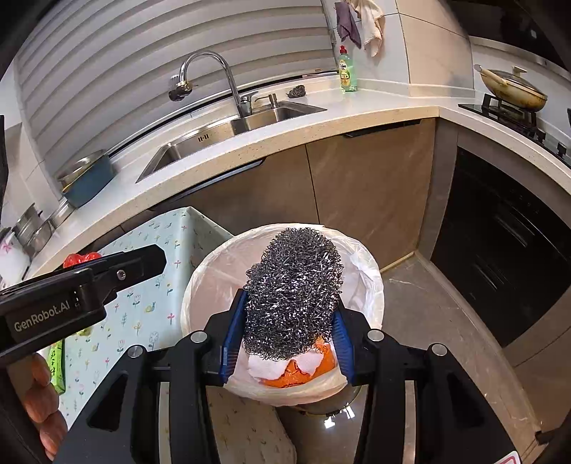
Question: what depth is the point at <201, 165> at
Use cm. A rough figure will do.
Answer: 43 centimeters

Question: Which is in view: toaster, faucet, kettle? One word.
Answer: Faucet

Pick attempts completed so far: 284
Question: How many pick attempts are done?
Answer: 284 pick attempts have been completed.

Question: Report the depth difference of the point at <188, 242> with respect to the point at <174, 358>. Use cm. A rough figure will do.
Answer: 30 centimeters

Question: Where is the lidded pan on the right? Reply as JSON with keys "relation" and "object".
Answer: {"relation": "on", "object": "stove"}

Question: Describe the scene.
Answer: A black gripper holds a shiny metal scourer over a round white container in a kitchen. Behind it is a long pale counter with a metal sink and brown cabinets below. A stove with a lidded pan is on the right, and a table with a patterned cover is on the left.

